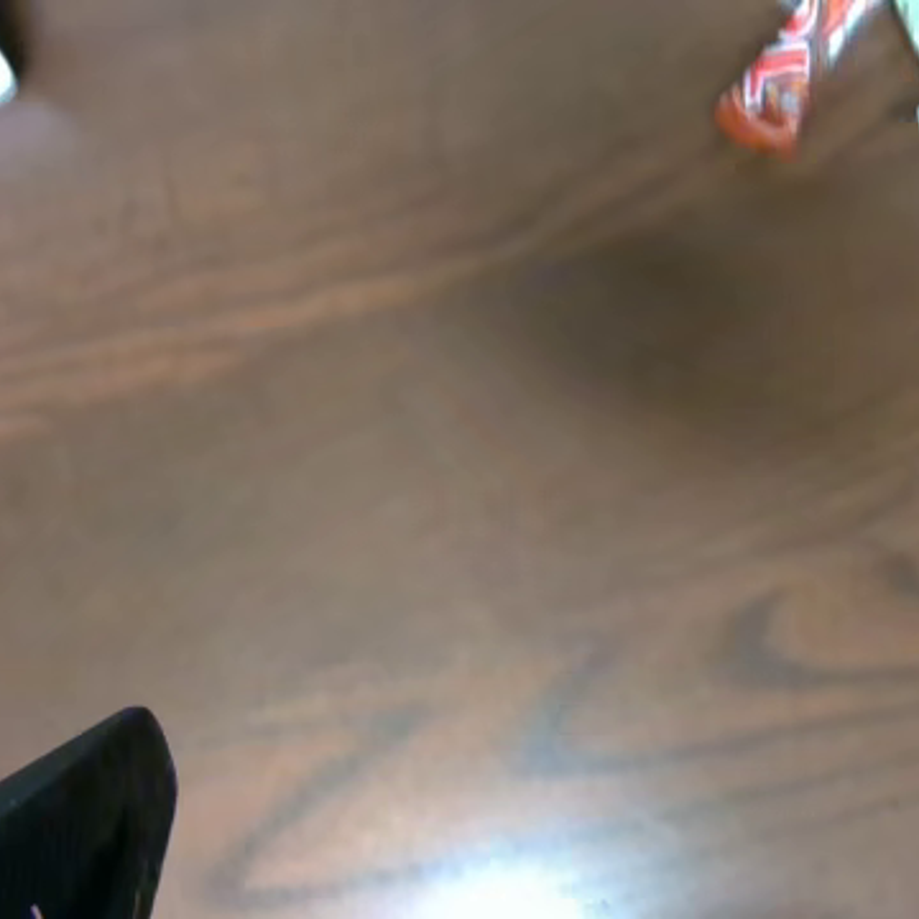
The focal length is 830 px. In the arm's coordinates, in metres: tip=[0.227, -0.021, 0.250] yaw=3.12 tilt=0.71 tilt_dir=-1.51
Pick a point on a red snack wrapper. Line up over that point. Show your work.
Red snack wrapper: pixel (762, 111)
Spot straight below the gripper: (606, 713)
Error right in the picture: about 0.072 m
Error up in the picture: about 0.266 m
Picture right, in the arm's axes = (cos(yaw), sin(yaw)) = (cos(3.12), sin(3.12)) = (-1.000, 0.022)
Picture up, in the arm's axes = (-sin(yaw), cos(yaw)) = (-0.022, -1.000)
Move = error right * picture right + error up * picture up = 0.072 * (-1.000, 0.022) + 0.266 * (-0.022, -1.000) = (-0.078, -0.264) m
New position = tip + move = (0.227, -0.021) + (-0.078, -0.264) = (0.149, -0.285) m
Distance to move = sqrt((-0.078)^2 + (-0.264)^2) = 0.275 m
Lined up before the move (within 0.02 m)? 0.275 >= 0.02, so no
